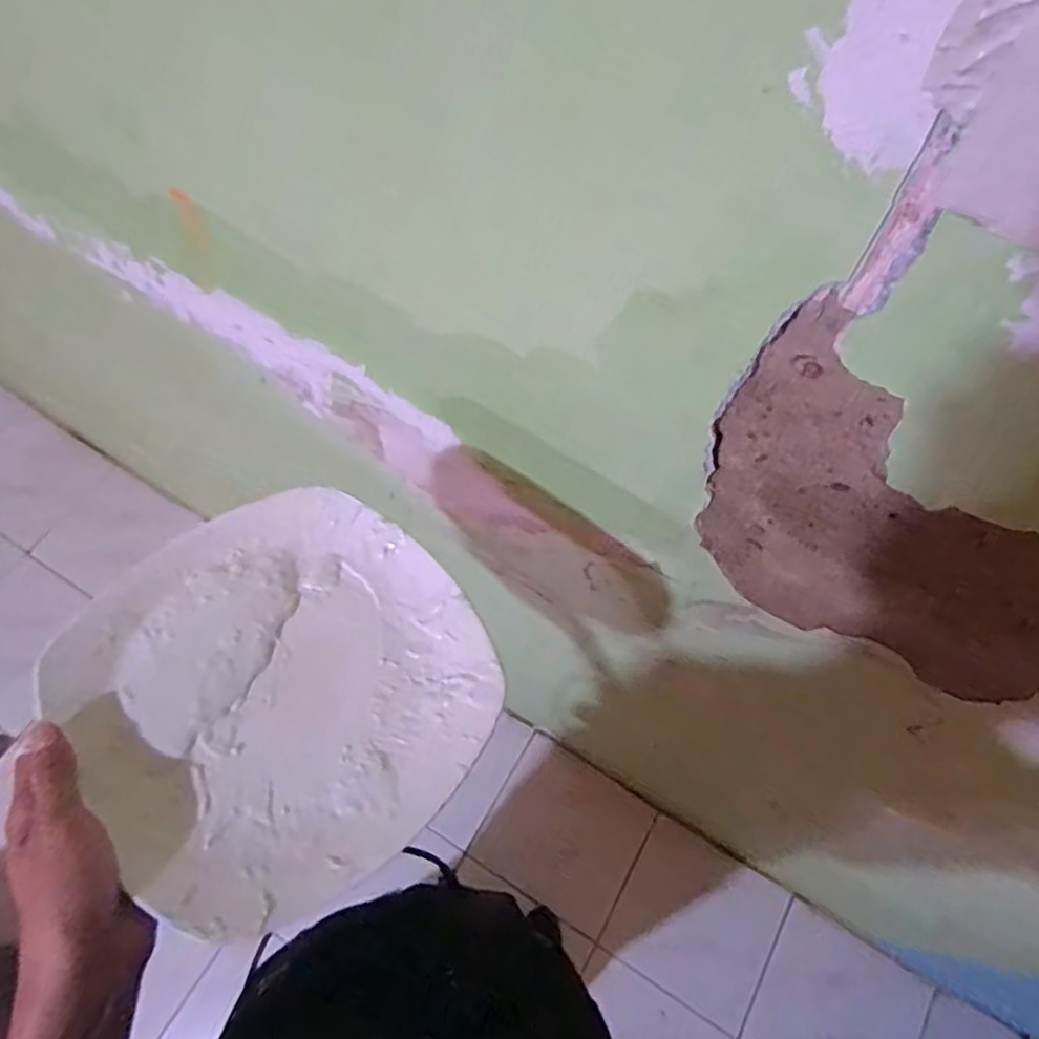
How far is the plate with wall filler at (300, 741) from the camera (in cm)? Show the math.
Opposite edges: (97, 819), (455, 581)
True span ≈ 25.5 cm
Span in the image = √((455 - 97)² + (819 - 581)²) = 430 px
Focal length ≈ 690 px
Distance = focal length · true span / span in the image = 690 · 25.5 / 430 = 40.9 cm
